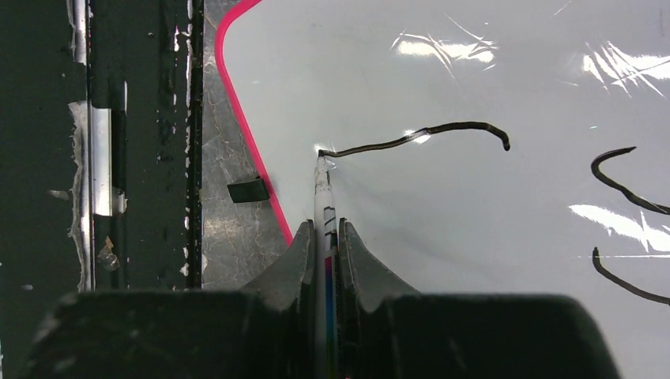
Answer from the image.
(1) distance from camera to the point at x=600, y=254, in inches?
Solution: 5.7
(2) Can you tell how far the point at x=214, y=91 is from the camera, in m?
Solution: 0.228
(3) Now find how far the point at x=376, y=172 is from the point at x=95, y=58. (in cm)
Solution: 19.0
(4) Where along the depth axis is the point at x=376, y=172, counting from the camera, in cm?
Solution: 17.9
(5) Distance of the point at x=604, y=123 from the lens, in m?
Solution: 0.130
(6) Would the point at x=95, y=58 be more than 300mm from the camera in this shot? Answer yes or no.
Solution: No
